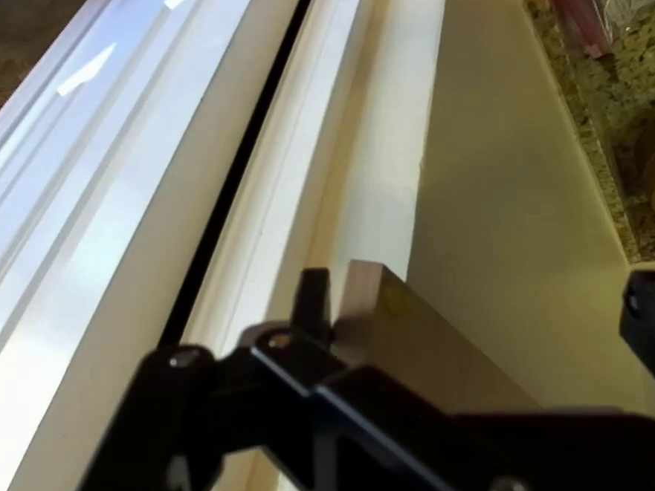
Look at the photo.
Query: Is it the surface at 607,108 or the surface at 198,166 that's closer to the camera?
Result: The surface at 198,166
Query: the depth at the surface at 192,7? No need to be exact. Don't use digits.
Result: Twenty inches
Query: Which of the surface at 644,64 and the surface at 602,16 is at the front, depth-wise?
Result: The surface at 602,16
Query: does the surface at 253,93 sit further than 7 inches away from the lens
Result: Yes
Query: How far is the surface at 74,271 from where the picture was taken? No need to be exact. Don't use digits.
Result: Twelve inches
